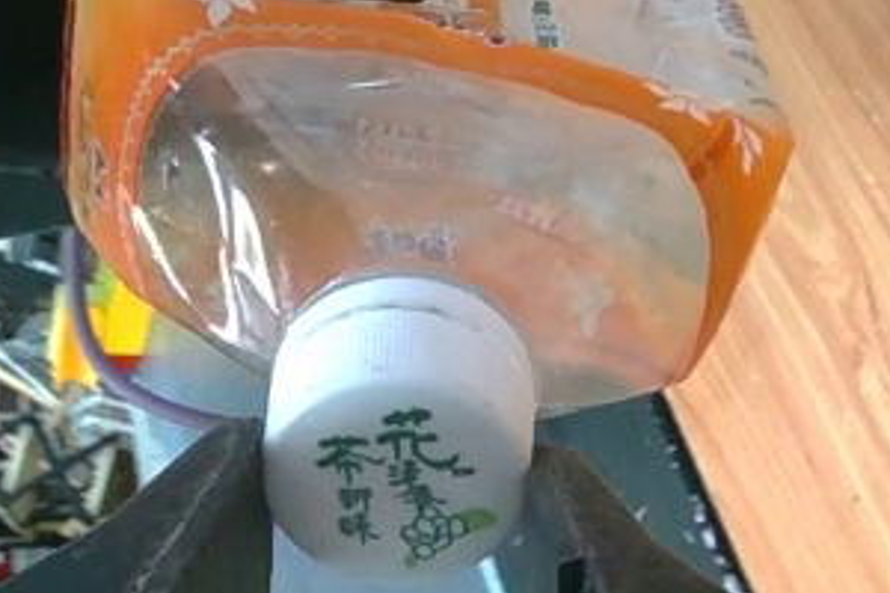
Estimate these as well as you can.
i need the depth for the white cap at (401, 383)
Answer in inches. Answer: Depth: 5.2 in.
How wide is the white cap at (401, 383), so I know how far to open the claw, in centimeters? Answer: Something like 2.8 cm.
